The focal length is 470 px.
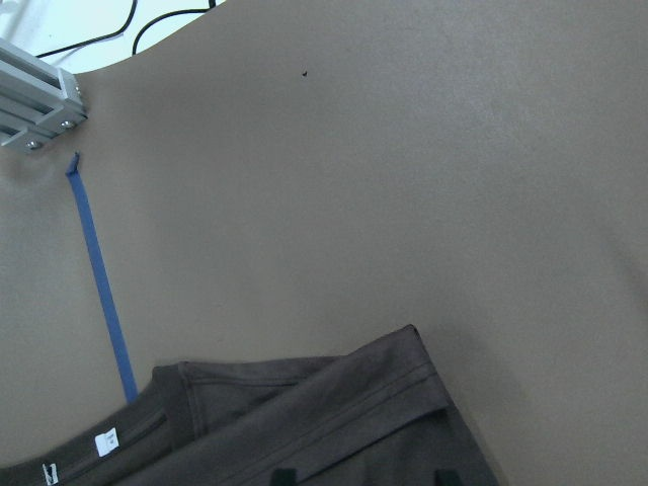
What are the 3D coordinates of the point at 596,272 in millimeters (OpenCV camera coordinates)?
(138, 16, 237)

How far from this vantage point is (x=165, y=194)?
12.63 inches

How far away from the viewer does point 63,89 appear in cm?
33.1

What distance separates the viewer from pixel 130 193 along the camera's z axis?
1.079ft

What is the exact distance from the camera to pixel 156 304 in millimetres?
312

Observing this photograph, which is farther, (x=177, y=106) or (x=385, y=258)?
(x=177, y=106)

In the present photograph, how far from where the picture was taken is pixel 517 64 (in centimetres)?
26.3

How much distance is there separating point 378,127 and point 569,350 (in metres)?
0.16

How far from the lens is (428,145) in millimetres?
272

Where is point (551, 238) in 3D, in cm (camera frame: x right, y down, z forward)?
(11.9, -0.2, 24.6)

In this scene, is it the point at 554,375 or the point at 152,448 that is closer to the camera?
the point at 554,375

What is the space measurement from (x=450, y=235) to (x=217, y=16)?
0.22 meters

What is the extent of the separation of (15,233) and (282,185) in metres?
0.22

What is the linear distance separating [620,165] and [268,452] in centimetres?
24.9

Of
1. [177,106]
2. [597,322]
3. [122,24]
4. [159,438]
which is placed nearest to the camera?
[597,322]

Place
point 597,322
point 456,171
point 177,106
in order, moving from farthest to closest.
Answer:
point 177,106 > point 456,171 > point 597,322

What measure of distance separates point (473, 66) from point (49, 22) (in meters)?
0.49

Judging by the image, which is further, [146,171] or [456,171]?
[146,171]

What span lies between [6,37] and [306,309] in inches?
20.34

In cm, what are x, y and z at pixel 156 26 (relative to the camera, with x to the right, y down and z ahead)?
(-16.1, -20.5, 44.7)

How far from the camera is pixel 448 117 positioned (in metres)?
0.27

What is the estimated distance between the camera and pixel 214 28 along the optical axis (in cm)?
32.6

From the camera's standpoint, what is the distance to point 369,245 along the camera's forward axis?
274mm
